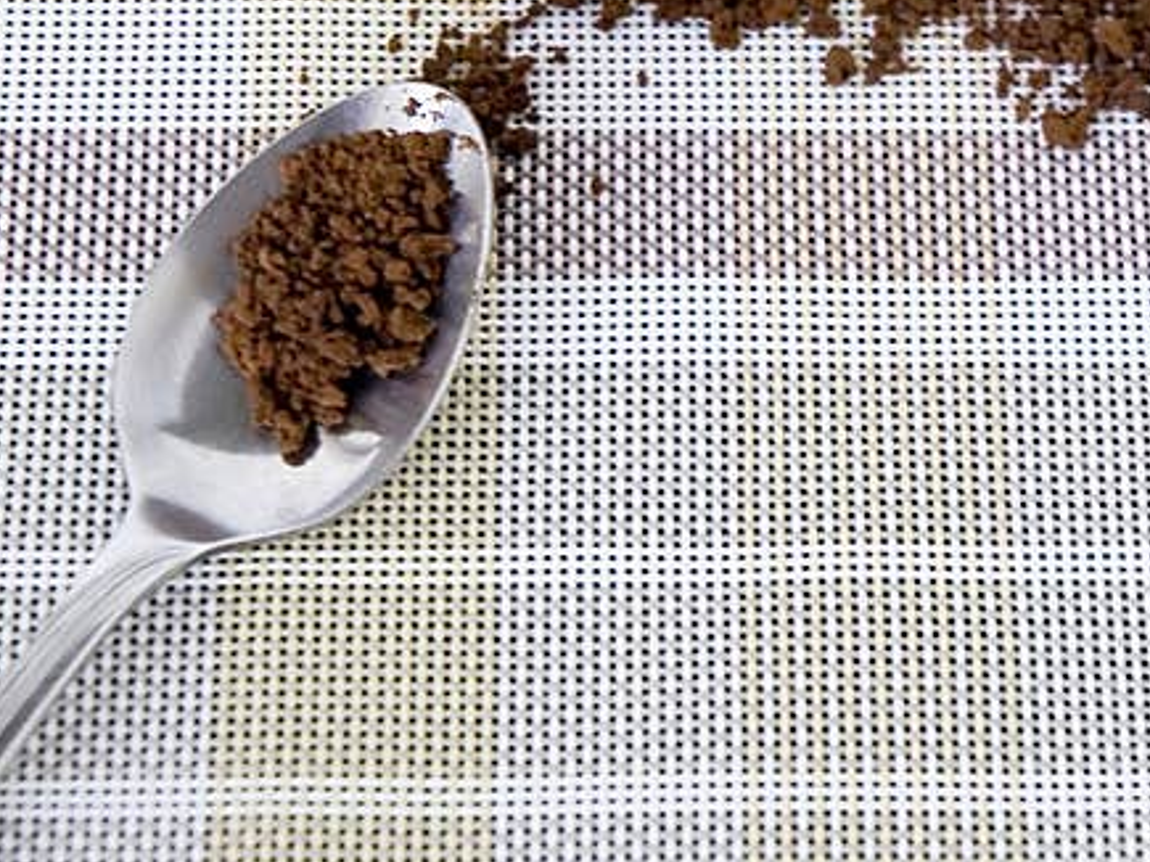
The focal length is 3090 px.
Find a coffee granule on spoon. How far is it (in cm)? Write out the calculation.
Pixel: (339, 278)
Edge pixels: (268, 432), (405, 133)
Span in pixels = sqrt((405 - 268)^2 + (432 - 133)^2) = 329 px
True span: about 3.0 cm
Distance = focal length * true span / span in pixels = 3090 * 3.0 / 329 = 28.2 cm
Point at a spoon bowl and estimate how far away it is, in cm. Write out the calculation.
Pixel: (212, 400)
Edge pixels: (165, 527), (456, 99)
Span in pixels = sqrt((456 - 165)^2 + (527 - 99)^2) = 518 px
True span: about 4.7 cm
Distance = focal length * true span / span in pixels = 3090 * 4.7 / 518 = 28.0 cm
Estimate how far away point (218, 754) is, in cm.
27.7
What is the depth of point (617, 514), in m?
0.284
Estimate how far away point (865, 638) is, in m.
0.283
